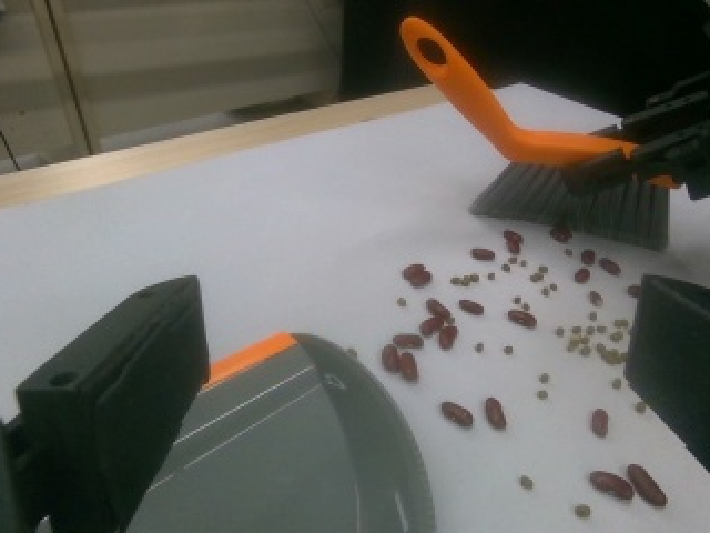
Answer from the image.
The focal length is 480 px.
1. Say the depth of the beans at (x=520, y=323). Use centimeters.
Looks like 27.4 centimeters.
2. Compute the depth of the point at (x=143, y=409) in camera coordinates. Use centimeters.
Roughly 7.0 centimeters from the viewpoint.
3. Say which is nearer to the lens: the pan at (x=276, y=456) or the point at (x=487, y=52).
The pan at (x=276, y=456), it seems.
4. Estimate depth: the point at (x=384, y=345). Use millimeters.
About 256 millimeters.
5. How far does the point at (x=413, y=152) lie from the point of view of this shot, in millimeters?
453 millimeters or so.
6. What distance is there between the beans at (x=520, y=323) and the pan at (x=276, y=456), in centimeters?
approx 15.5 centimeters
